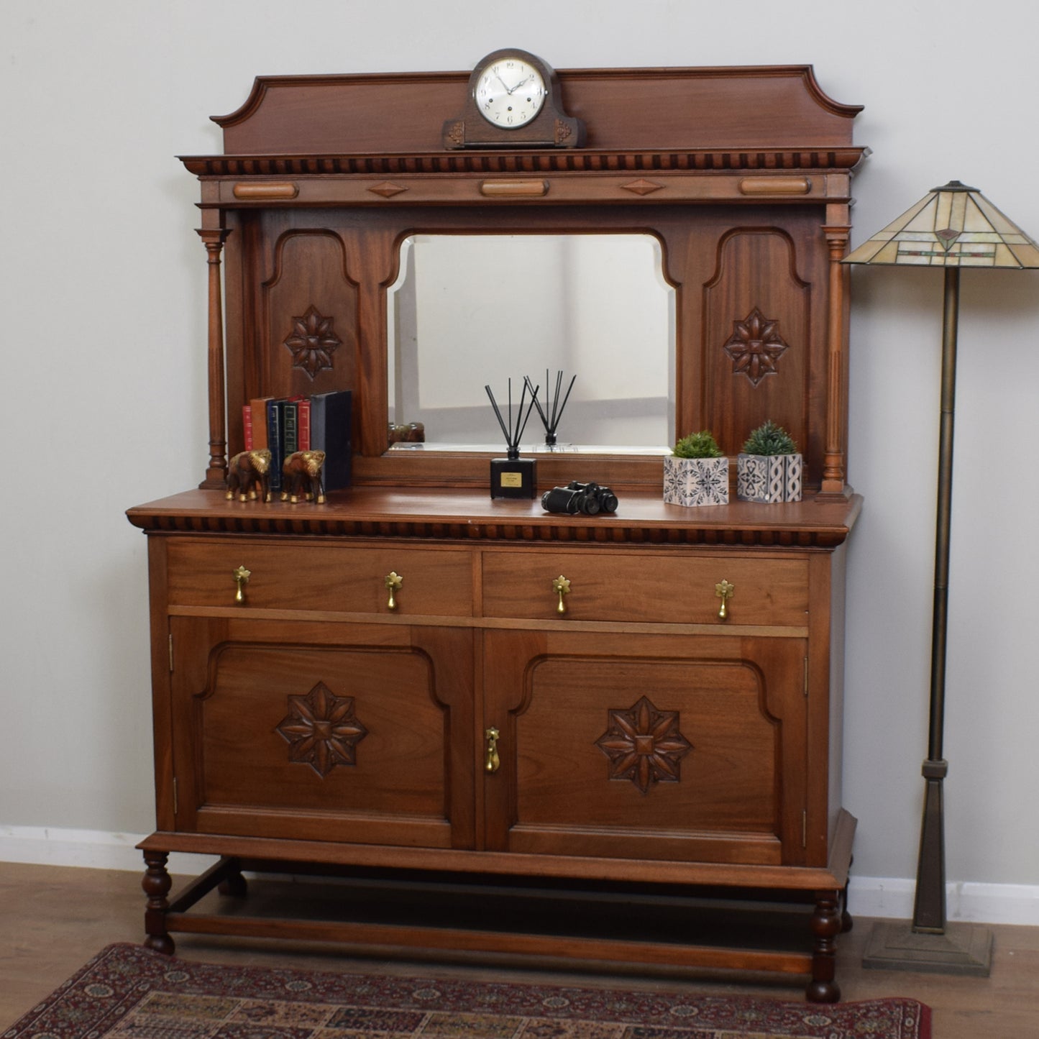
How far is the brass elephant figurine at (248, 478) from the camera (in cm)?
319.5
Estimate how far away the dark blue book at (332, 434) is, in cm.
330.1
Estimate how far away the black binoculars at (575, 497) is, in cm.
295.7
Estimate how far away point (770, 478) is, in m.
3.09
